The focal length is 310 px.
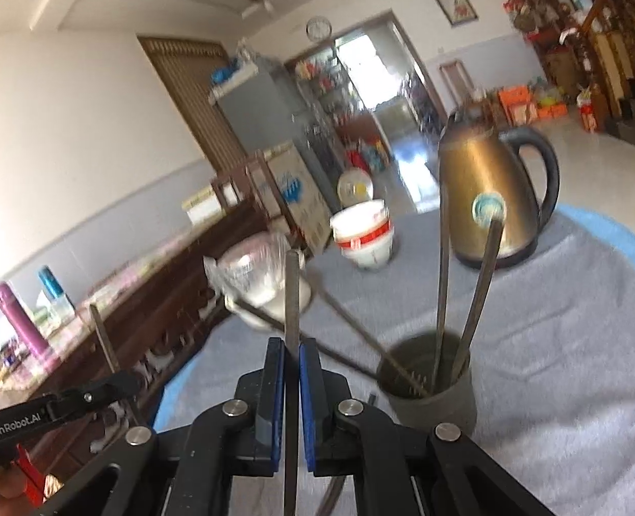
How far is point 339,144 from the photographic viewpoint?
3.983 meters

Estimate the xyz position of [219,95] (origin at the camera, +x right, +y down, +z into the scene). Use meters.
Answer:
(-0.967, -1.673, 2.778)

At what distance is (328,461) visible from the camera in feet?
0.217

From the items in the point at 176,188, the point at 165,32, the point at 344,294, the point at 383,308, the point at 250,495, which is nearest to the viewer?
the point at 250,495

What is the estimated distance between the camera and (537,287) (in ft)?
1.149

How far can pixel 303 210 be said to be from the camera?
2.375m

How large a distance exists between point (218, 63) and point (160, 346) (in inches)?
145.40

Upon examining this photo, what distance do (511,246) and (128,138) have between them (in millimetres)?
2276

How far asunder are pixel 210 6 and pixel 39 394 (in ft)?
12.287

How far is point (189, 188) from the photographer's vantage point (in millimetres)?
2238

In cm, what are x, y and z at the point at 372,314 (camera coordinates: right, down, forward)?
(8.8, 9.0, 49.2)

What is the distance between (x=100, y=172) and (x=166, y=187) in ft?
1.798

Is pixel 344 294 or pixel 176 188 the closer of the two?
pixel 344 294

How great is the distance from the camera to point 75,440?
0.358m

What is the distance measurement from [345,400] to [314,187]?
9.021 ft

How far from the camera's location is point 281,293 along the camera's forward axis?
0.554 metres

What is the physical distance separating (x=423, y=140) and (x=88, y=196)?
14.421ft

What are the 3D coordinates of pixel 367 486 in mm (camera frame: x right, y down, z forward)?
(12, 48, 54)

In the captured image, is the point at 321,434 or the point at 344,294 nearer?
the point at 321,434

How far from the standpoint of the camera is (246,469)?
0.210 feet

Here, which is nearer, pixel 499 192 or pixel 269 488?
pixel 269 488

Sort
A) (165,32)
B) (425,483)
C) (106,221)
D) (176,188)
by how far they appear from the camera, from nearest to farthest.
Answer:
(425,483)
(106,221)
(176,188)
(165,32)

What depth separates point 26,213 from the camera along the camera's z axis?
1059mm
